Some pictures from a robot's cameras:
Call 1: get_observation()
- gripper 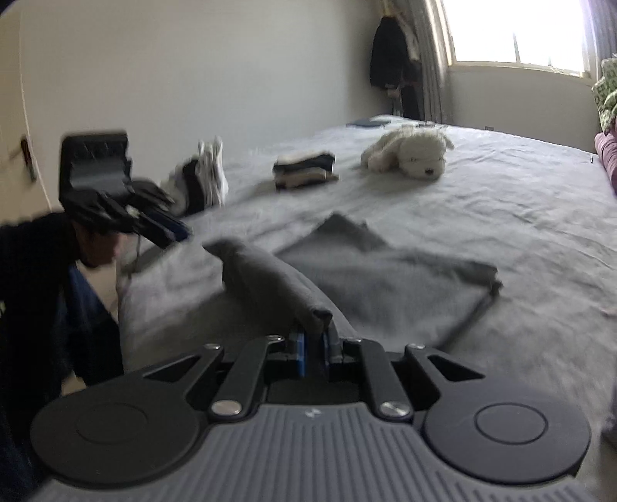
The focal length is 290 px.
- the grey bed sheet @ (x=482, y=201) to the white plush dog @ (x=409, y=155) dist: 0.223 m
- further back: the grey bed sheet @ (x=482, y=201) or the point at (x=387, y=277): The grey bed sheet @ (x=482, y=201)
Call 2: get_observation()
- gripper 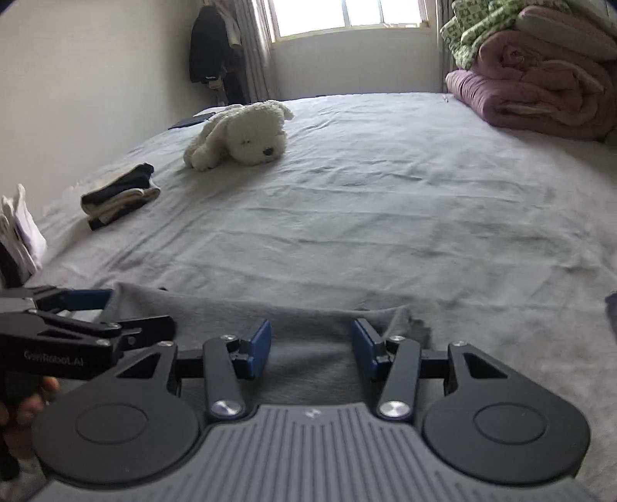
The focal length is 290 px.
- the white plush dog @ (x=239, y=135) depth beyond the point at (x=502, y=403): 0.455 m
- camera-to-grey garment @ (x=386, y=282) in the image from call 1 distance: 0.299 m
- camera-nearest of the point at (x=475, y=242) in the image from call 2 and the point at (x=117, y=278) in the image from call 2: The point at (x=475, y=242) in the image from call 2
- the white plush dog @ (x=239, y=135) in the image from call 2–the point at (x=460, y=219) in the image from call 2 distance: 0.420 m
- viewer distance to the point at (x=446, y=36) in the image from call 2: 0.770 m
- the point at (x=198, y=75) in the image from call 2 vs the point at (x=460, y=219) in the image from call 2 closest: The point at (x=460, y=219) in the image from call 2
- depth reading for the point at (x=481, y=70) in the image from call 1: 1.754 m
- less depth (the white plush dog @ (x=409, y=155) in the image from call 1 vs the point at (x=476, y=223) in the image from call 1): The point at (x=476, y=223) in the image from call 1
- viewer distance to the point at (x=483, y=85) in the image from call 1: 1.813 m
